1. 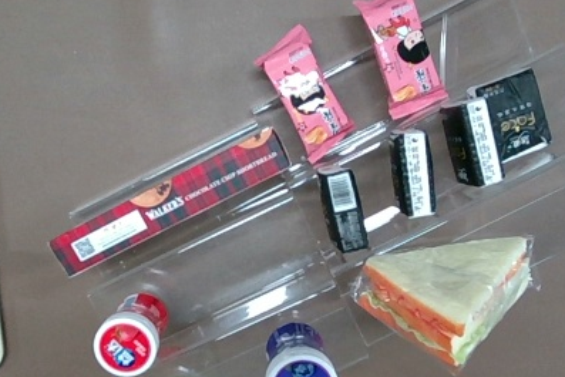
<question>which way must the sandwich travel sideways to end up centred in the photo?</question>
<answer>Left</answer>
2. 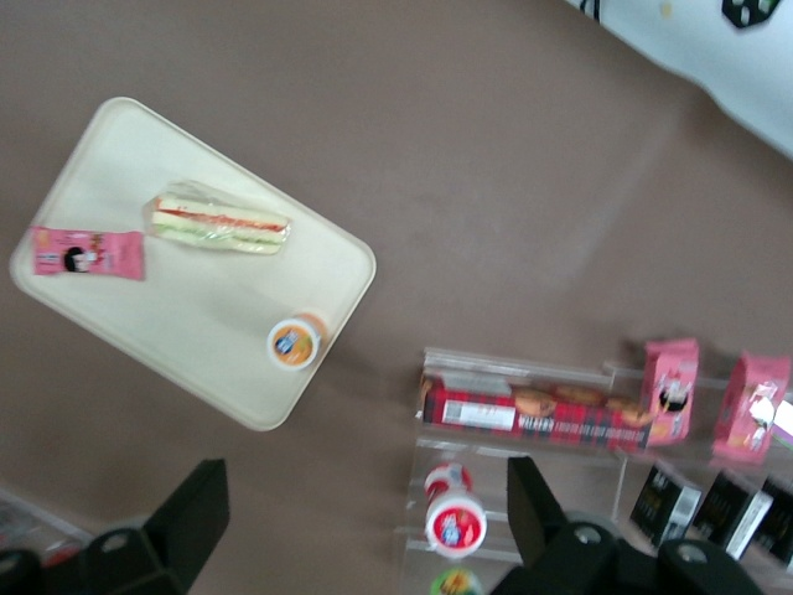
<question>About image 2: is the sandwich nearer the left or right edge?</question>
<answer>Left</answer>
